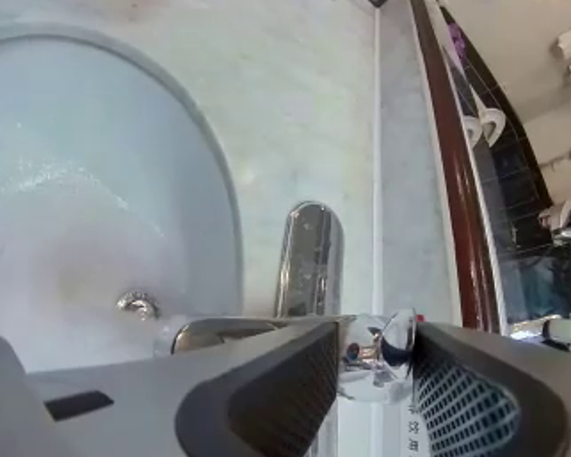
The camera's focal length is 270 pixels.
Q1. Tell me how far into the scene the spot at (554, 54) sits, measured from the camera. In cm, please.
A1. Looks like 70 cm.

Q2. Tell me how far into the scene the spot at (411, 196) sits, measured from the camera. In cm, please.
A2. Looks like 28 cm.

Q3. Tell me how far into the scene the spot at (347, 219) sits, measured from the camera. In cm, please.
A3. Looks like 30 cm.

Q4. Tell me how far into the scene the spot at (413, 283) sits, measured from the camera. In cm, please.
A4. Looks like 25 cm.

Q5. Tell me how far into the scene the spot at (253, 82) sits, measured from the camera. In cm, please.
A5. Looks like 28 cm.

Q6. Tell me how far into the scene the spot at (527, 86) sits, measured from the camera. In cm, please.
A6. Looks like 95 cm.

